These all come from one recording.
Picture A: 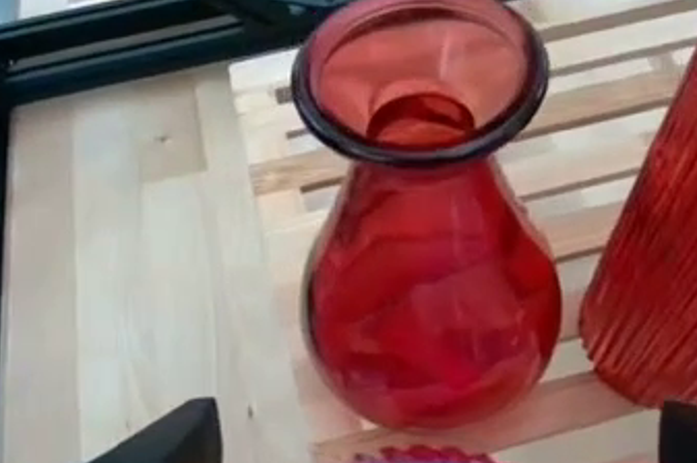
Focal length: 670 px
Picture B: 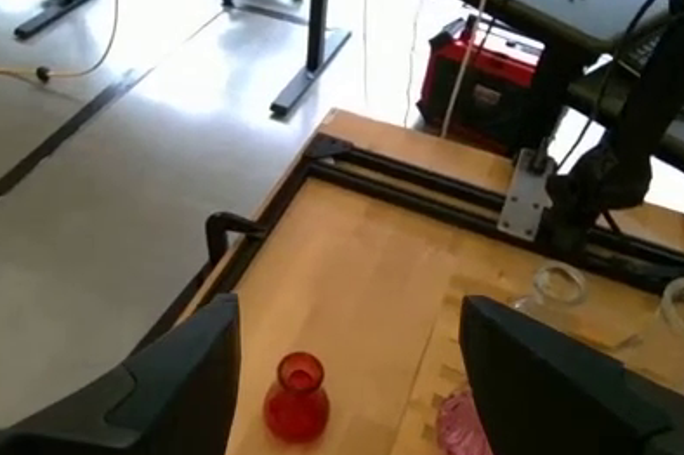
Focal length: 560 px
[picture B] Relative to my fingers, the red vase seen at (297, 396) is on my left.
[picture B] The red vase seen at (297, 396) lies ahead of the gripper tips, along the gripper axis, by 33.1 centimeters.
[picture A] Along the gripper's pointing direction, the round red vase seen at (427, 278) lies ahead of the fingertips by 3.4 centimeters.
